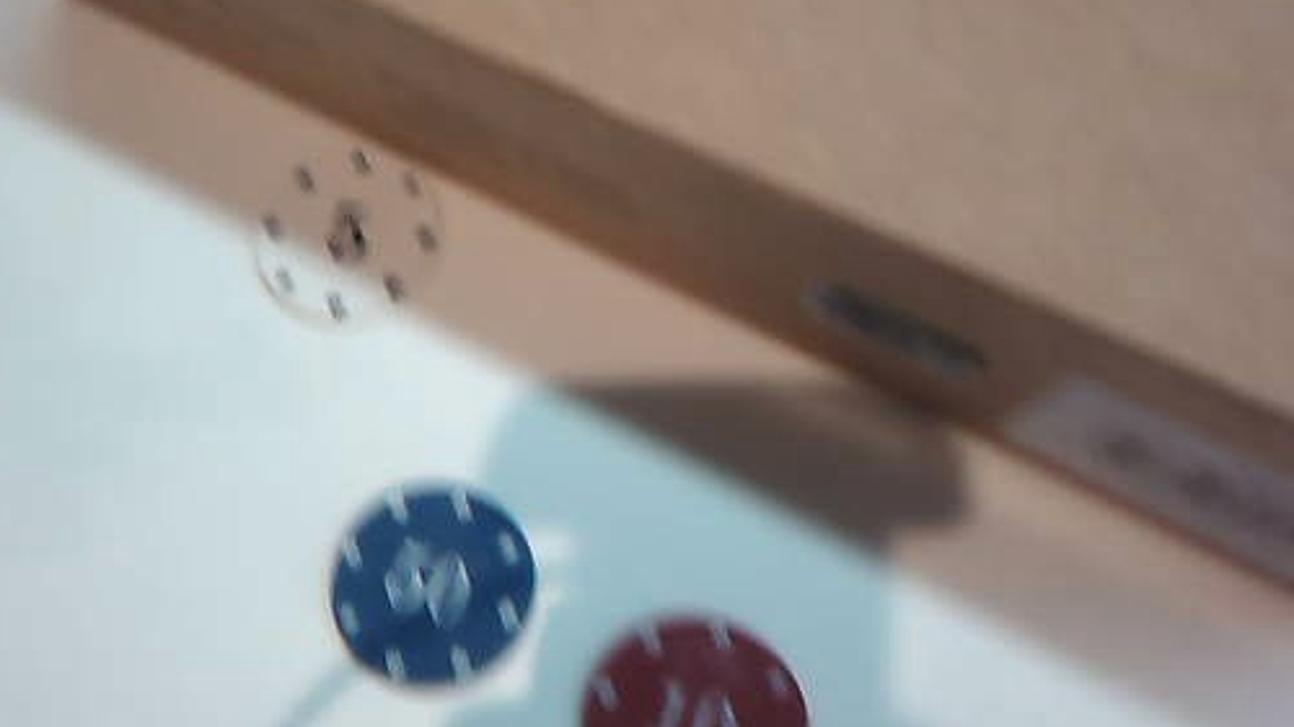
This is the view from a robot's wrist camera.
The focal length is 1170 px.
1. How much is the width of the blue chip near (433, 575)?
Probably around 1.5 inches.
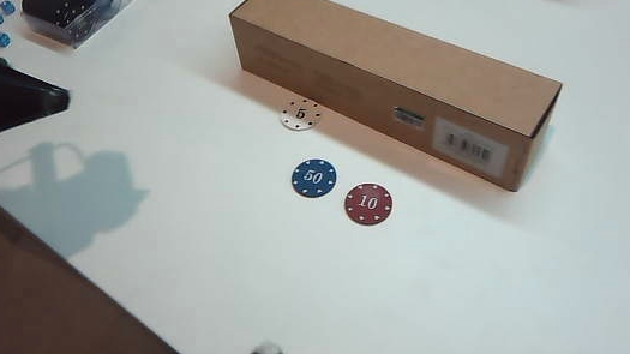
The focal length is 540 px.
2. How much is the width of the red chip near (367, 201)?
Probably around 1.5 inches.
